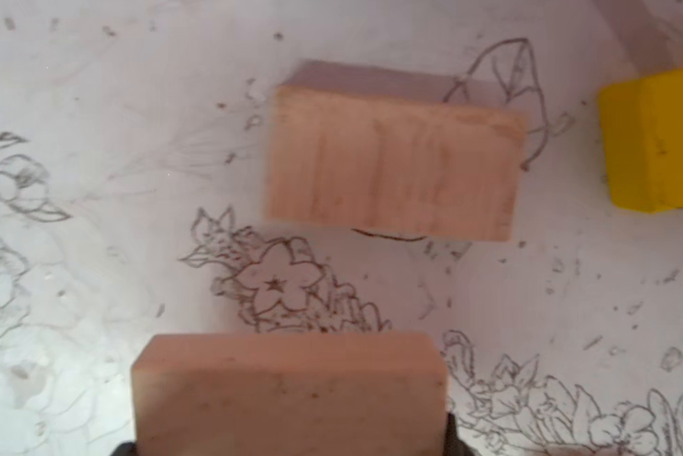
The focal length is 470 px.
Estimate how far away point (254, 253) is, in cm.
12.4
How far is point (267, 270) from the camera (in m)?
0.125
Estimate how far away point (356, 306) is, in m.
0.126
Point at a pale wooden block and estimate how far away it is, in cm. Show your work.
Location: (275, 421)
Opposite edges: (134, 420), (445, 420)
Apparent size = 445 − 134 = 311 px
Physical size ≈ 5.9 cm
Distance from the camera = focal length × physical size ÷ apparent size = 470 × 5.9 ÷ 311 = 8.9 cm
